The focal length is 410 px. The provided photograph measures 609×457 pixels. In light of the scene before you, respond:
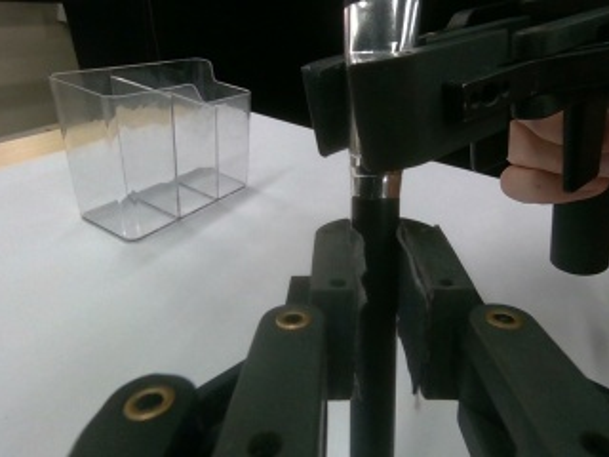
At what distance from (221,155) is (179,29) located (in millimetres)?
1035

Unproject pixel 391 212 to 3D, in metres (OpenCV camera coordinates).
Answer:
(0.018, -0.003, 0.084)

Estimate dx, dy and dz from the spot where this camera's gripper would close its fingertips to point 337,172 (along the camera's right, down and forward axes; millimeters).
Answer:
(16, -65, 317)

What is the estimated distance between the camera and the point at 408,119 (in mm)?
78

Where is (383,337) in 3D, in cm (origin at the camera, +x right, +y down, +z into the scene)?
(1.7, 2.4, 8.9)

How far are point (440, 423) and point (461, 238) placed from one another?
182mm

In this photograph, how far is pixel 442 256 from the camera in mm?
80

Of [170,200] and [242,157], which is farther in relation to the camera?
[242,157]

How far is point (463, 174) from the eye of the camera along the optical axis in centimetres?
46.0

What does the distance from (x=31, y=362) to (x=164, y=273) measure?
8.4 centimetres

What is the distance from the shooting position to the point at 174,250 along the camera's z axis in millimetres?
289

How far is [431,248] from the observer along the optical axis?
0.083 m

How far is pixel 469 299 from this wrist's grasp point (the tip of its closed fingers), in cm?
4.2

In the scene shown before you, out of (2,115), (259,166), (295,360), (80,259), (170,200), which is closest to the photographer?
(295,360)

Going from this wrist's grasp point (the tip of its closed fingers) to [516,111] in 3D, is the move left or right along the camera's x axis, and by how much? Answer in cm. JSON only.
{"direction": "right", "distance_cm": 3.2}

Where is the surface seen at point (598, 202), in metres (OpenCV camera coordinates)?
(0.115, -0.010, 0.152)

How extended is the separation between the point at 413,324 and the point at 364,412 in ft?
0.084

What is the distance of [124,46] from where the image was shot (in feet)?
3.910

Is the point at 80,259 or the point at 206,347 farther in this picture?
the point at 80,259

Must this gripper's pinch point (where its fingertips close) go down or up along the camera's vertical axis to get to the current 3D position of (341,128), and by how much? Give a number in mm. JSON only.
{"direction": "up", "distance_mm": 30}

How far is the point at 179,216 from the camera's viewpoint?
0.317m

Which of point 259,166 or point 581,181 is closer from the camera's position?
point 581,181

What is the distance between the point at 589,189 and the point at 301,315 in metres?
0.135

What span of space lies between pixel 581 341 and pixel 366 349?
9.05 inches

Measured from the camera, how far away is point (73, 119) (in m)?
0.263

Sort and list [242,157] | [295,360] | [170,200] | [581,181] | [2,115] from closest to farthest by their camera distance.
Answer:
[295,360] < [581,181] < [170,200] < [242,157] < [2,115]

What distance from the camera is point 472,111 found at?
0.280 feet
